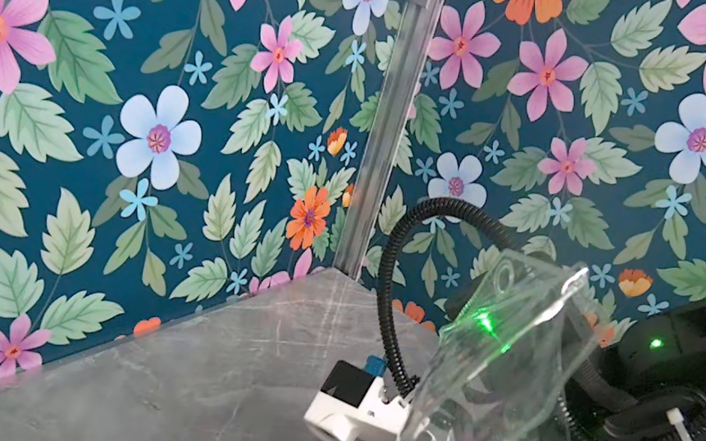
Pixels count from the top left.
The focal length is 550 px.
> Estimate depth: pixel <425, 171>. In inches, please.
31.9 inches
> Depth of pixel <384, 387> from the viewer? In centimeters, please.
34.3 centimeters
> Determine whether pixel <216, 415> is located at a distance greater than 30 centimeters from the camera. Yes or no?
Yes
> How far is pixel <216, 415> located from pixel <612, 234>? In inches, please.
20.0 inches
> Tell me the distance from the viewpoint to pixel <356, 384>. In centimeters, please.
34.5 centimeters
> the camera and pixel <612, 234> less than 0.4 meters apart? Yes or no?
No
